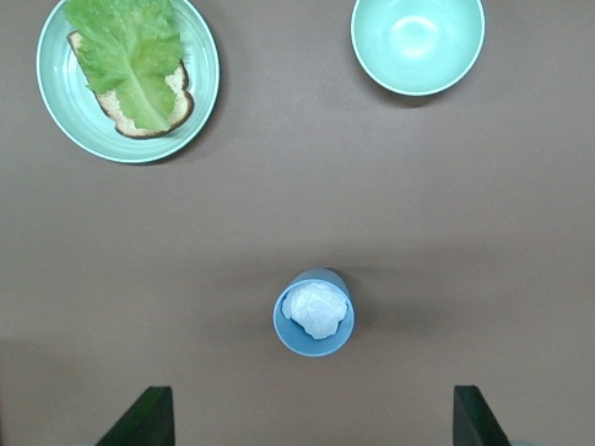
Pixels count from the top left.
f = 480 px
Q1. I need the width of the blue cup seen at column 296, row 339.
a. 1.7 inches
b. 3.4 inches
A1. b.

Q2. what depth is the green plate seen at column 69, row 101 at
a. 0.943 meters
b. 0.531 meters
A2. b.

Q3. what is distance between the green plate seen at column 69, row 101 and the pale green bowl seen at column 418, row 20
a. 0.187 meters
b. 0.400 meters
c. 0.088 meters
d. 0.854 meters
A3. b.

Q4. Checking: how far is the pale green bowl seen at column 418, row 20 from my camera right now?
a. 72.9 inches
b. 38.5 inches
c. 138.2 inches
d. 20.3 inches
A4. d.

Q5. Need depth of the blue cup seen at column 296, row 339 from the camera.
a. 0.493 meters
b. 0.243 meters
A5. a.

